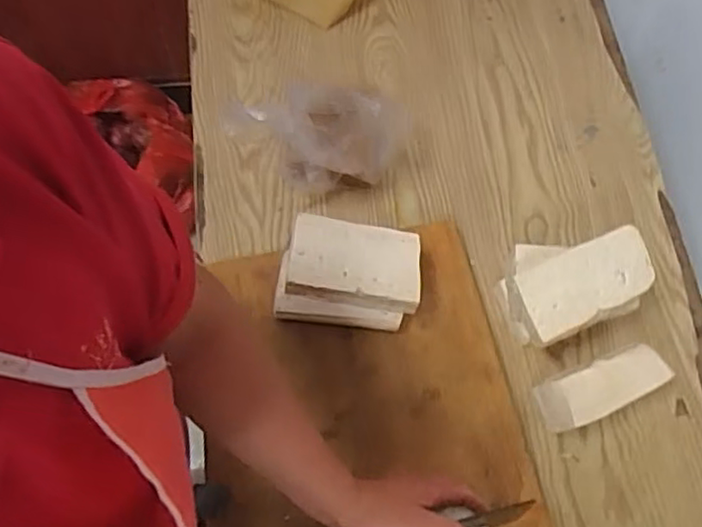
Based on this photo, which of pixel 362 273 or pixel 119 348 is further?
pixel 362 273

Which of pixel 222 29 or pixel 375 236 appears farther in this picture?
pixel 222 29

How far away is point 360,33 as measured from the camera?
896 millimetres

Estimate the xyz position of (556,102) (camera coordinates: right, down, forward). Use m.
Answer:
(0.274, -0.216, 0.894)

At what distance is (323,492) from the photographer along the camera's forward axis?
0.539m

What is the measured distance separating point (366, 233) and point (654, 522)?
1.373 feet

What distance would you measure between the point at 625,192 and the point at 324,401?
1.509ft

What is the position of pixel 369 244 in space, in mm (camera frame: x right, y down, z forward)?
(20, -20, 705)

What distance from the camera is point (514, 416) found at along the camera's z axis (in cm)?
72.1

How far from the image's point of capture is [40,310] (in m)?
0.260

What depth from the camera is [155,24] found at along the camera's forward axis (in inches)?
56.14

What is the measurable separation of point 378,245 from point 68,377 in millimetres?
457

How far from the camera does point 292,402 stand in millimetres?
524

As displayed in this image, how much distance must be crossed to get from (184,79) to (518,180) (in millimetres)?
927

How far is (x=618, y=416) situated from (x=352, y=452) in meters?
0.301

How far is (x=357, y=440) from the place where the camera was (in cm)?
68.0

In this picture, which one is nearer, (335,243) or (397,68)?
(335,243)

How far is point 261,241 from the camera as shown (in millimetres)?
818

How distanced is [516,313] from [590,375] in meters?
0.105

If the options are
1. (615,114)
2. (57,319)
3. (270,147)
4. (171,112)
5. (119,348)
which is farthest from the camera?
(171,112)

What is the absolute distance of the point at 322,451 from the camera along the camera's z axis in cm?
53.2

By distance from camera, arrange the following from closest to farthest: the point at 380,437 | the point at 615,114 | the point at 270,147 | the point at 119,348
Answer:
the point at 119,348
the point at 380,437
the point at 270,147
the point at 615,114

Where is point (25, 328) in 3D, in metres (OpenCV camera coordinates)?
(-0.122, 0.024, 0.251)
